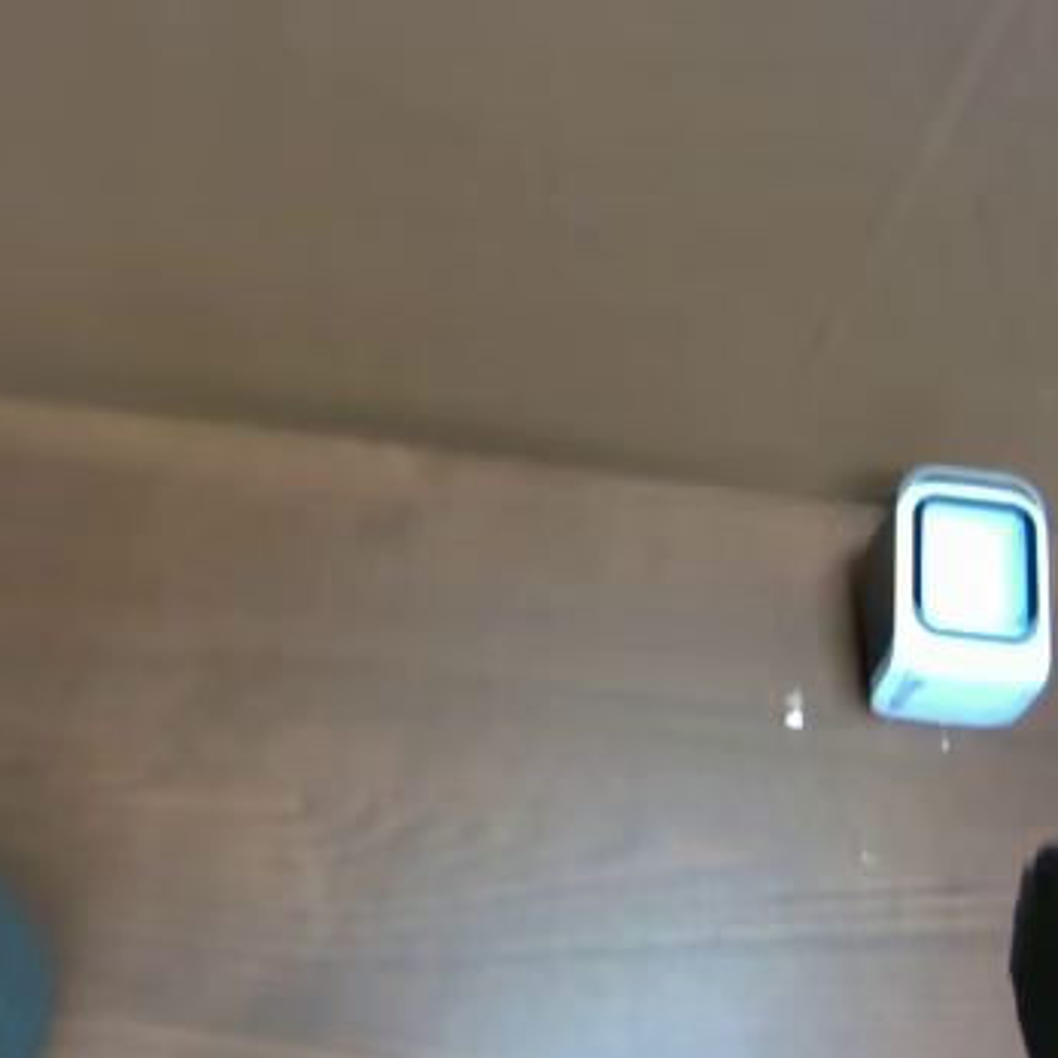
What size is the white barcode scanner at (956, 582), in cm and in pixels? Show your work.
Physical span ≈ 14.9 cm
Edge pixels: (956, 469), (956, 725)
Apparent span = 725 - 469 = 256 px
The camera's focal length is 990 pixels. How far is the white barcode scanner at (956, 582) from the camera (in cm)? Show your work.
Distance = focal length × physical span / apparent span = 990 × 14.9 / 256 = 57.6 cm
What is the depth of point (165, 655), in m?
0.58
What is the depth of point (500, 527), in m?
0.65
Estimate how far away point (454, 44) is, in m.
0.45
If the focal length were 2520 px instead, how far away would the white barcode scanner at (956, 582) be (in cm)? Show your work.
Distance = focal length × physical span / apparent span = 2520 × 14.9 / 256 = 146.7 cm
